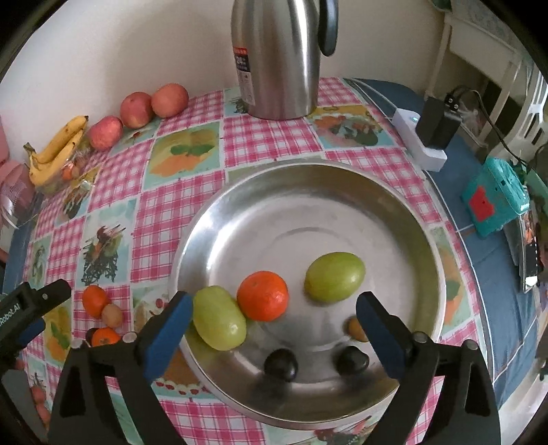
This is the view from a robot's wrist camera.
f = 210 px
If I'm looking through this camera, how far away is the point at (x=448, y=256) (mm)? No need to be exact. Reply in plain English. The point at (x=448, y=256) lies at roughly 175 mm from the camera.
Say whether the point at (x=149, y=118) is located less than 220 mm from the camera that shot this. nope
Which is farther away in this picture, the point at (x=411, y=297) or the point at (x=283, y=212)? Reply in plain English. In this photo, of the point at (x=411, y=297) and the point at (x=283, y=212), the more distant one is the point at (x=283, y=212).
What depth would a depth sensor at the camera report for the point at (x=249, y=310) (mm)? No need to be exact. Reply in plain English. The distance from the camera to the point at (x=249, y=310) is 148 mm.
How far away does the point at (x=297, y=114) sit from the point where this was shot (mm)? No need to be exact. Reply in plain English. The camera is separated from the point at (x=297, y=114) by 278 mm.
